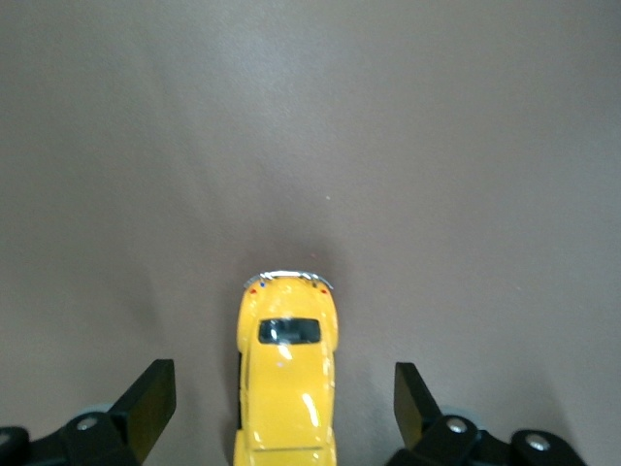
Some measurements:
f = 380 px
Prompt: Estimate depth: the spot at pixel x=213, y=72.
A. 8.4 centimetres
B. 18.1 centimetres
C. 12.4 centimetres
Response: B.

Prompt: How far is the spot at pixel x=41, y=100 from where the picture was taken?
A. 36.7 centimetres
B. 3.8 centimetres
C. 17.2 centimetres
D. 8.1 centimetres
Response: C.

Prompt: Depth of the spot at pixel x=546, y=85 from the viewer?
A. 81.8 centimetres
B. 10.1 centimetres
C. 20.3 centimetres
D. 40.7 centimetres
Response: C.

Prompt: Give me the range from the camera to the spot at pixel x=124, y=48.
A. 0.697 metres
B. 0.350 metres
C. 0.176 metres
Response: C.

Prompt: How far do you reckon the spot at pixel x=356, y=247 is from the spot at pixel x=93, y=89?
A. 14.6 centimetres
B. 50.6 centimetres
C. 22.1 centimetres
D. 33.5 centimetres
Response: A.

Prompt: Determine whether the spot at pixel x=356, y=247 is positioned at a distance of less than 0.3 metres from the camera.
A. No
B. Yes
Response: B.

